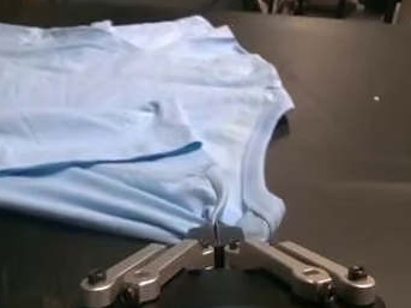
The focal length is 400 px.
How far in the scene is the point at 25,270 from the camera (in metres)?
0.218

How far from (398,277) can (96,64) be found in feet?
1.061

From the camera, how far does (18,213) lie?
263 millimetres

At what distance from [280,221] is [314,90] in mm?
187

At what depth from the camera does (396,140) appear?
32.8cm

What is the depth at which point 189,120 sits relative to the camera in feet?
1.041

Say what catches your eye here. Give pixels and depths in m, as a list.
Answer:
- shirt (49, 115): 0.311 m
- hem (221, 206): 0.259 m

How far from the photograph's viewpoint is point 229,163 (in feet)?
0.939

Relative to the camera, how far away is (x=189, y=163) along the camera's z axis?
0.285 metres

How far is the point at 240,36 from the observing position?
1.662 feet

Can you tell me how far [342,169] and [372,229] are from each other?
0.194 feet

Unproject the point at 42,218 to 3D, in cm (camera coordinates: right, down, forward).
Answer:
(-10.8, 4.3, 26.0)

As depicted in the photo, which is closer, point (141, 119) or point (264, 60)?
point (141, 119)

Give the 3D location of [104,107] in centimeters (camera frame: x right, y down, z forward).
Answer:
(-8.5, -4.0, 33.1)

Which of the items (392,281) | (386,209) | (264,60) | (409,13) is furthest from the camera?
(409,13)

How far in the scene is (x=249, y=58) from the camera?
16.77 inches

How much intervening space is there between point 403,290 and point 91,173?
0.662ft

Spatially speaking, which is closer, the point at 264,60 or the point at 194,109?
the point at 194,109
